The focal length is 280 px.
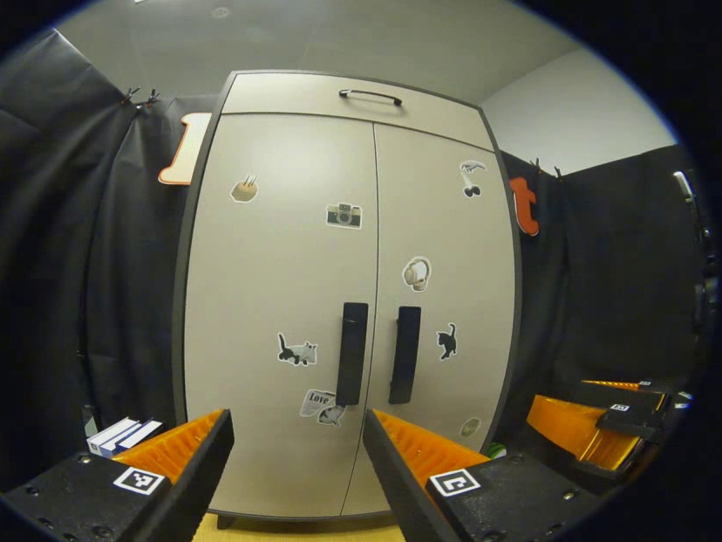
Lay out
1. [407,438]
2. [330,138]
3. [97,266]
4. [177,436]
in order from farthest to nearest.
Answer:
[97,266] > [330,138] > [407,438] > [177,436]

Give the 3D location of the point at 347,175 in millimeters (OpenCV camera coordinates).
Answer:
(-14, -151, 372)

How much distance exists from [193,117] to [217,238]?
72.6cm

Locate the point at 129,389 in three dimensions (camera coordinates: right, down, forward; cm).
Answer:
(-63.0, 37.7, 50.9)

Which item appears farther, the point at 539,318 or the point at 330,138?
the point at 539,318

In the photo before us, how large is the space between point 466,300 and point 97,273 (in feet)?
2.782

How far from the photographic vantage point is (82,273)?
44.2cm

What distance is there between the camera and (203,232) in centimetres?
30.9

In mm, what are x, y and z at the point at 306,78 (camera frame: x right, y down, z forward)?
(-70, -398, 386)

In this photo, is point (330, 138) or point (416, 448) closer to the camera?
point (416, 448)

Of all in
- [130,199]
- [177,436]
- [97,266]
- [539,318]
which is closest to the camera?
[177,436]

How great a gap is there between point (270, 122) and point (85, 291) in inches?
26.12

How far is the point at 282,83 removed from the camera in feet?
1.222

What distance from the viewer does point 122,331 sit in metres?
0.530

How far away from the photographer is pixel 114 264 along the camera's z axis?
1.740 feet

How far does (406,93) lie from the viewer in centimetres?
44.0

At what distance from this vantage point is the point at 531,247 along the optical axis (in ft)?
2.591

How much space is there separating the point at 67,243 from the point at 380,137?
0.750m

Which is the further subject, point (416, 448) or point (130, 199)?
point (130, 199)

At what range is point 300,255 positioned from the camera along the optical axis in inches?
13.30

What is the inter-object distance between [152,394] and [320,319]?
2.146 feet

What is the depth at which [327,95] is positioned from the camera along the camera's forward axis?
0.388 meters

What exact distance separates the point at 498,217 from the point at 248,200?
1.322 ft
